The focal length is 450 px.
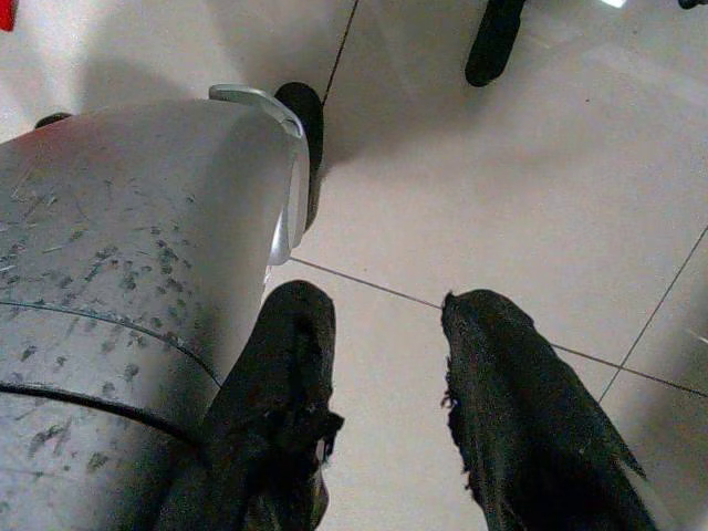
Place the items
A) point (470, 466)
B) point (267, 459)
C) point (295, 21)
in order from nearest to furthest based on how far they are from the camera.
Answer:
1. point (267, 459)
2. point (470, 466)
3. point (295, 21)

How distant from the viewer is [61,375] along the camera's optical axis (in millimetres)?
76

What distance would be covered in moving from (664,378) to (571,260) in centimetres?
28.8

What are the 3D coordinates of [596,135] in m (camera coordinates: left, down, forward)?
(-0.322, -0.165, 0.593)

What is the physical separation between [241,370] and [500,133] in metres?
0.581

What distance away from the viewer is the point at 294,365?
70mm

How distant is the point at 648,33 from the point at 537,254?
0.997 ft

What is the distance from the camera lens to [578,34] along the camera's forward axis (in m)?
0.549

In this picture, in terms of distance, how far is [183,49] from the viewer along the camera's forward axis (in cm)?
51.9

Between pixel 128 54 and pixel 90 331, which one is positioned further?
pixel 128 54

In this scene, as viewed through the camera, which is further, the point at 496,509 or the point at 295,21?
the point at 295,21

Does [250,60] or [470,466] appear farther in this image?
[250,60]

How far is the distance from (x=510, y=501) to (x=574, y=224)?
25.39 inches

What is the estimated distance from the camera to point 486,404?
0.239 ft

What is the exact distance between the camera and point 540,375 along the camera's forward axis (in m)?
0.068

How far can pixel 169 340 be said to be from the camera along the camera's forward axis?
8.9cm

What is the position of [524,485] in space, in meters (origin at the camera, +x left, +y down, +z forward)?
(-0.023, 0.030, 0.060)

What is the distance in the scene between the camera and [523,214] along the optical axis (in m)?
0.620

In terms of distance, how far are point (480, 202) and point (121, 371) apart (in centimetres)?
57.9

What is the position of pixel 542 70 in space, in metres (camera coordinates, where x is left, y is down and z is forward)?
(-0.236, -0.238, 0.559)

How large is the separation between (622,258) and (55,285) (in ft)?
2.388

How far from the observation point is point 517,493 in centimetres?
6.1

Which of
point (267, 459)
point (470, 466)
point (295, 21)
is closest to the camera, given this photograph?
point (267, 459)
